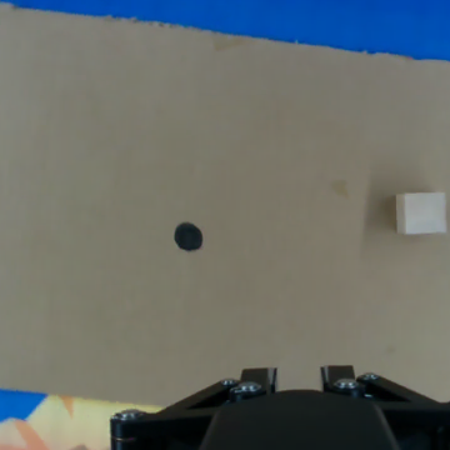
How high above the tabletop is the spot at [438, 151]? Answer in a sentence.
It's 0 cm up.

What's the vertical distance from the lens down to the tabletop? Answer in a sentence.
It's 44 cm up.

